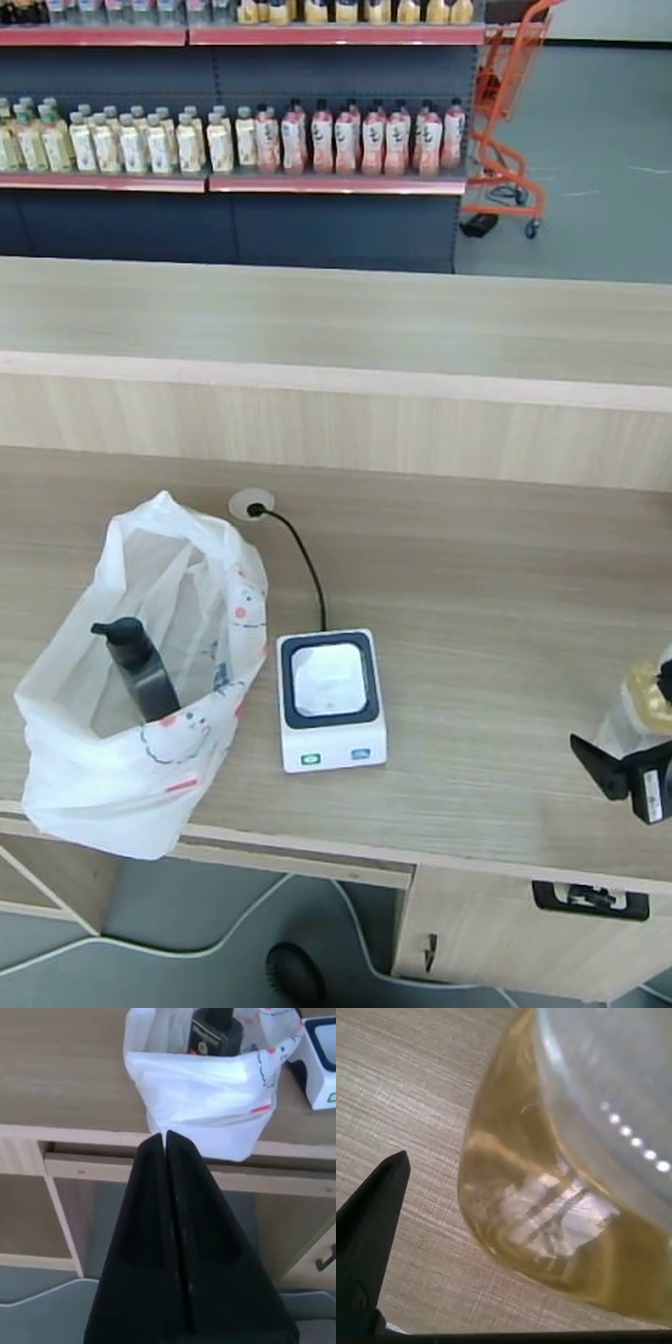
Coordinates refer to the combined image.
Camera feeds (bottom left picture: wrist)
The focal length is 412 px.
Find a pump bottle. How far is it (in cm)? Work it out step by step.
Location: (214, 1025)
Endpoints: (192, 1021), (239, 1021)
Size in pixels = 239 - 192 = 47 px
Real size ≈ 5.5 cm
Distance from the camera = focal length · real size / size in pixels = 412 · 5.5 / 47 = 48.2 cm
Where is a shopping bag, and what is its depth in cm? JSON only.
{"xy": [205, 1071], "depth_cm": 44.2}
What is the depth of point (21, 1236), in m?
1.063
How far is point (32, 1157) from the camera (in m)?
0.606
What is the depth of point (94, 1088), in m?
0.563
